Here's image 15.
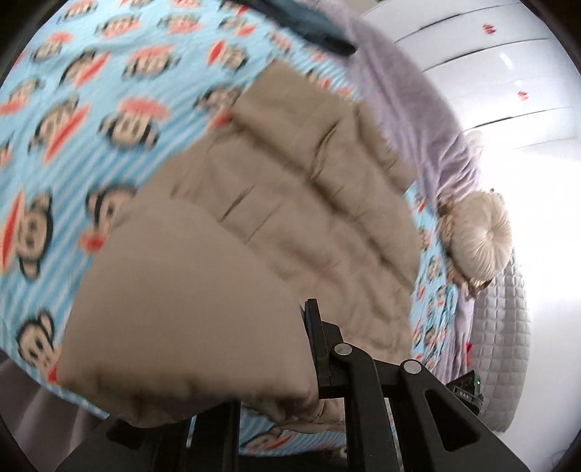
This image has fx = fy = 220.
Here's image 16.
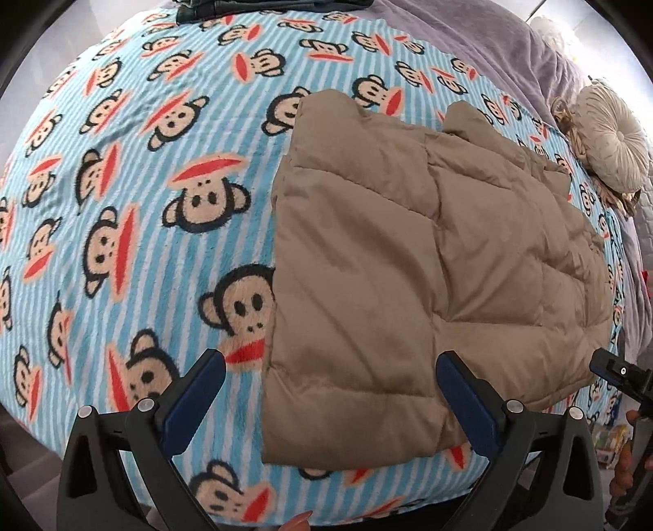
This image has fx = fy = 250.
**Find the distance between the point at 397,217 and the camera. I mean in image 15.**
16.3 inches.

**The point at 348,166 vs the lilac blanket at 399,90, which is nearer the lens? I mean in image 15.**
The point at 348,166.

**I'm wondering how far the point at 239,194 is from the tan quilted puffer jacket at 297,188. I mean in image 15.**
3.4 inches.

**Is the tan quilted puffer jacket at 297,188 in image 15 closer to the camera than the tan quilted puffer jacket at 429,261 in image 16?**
Nope.

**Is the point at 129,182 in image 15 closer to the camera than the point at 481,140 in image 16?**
Yep.

